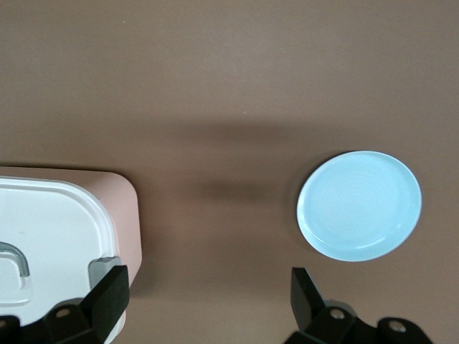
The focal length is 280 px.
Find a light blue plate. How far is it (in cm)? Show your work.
Location: (359, 206)
Edges: (297, 206), (421, 206)
Size in the image = 421 − 297 = 124 px
Real size ≈ 18.6 cm
Depth = focal length × real size / size in the image = 280 × 18.6 / 124 = 42.0 cm
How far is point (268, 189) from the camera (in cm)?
44.8
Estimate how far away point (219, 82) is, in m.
0.407
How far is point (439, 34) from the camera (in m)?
0.367
